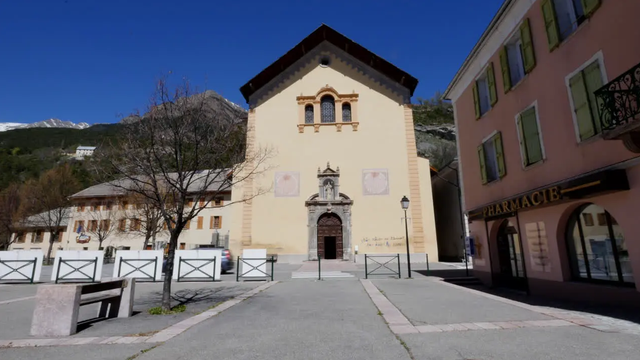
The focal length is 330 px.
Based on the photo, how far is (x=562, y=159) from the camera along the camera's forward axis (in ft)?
26.7

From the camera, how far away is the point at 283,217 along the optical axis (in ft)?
77.8

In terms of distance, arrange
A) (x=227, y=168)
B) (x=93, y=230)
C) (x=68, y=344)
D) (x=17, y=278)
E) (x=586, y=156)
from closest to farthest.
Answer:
(x=68, y=344) → (x=586, y=156) → (x=227, y=168) → (x=17, y=278) → (x=93, y=230)

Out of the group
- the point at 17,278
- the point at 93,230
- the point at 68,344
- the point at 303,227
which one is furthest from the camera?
the point at 93,230

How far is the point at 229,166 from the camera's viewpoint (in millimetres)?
10432

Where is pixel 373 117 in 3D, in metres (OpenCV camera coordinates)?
(4.16, -4.87, 25.37)

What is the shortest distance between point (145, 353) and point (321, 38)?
86.8 feet

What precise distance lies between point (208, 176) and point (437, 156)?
1568 inches

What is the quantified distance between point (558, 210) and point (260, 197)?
18766 mm

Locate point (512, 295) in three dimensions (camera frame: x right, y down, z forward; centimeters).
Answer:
(557, 333, 948)

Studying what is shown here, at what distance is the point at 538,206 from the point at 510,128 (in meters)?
2.81

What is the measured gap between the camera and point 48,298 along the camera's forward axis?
18.5ft

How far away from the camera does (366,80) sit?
26.2m

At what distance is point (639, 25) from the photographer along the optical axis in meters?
6.18

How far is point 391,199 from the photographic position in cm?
2351

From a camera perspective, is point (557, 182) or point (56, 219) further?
point (56, 219)

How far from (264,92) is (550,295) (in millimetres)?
22868

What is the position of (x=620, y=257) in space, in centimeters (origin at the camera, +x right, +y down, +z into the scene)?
(626, 161, 683)

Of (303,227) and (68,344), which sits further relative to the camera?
(303,227)

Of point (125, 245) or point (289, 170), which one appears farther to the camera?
point (125, 245)

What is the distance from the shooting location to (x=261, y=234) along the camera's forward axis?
77.0 ft

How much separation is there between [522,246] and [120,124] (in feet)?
40.4

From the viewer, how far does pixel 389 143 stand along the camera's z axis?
81.2 ft
